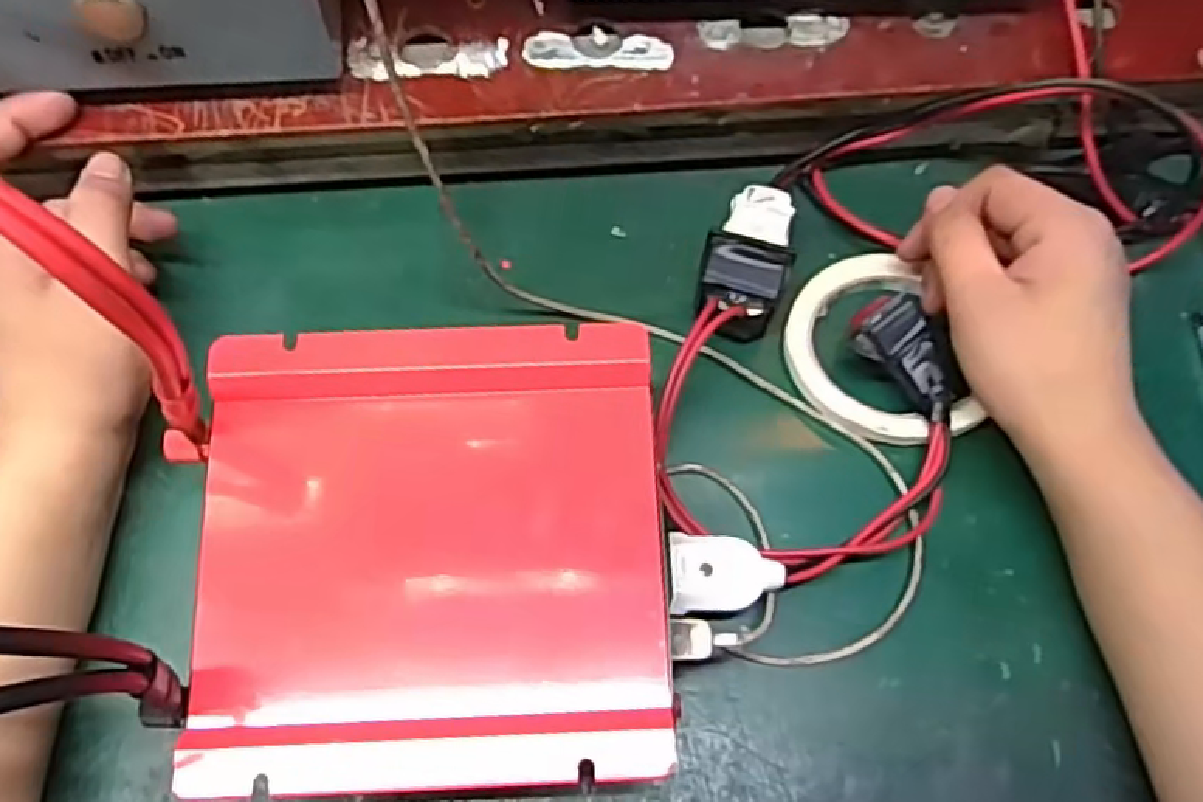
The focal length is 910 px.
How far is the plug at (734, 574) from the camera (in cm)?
37.9
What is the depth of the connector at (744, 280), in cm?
40.9
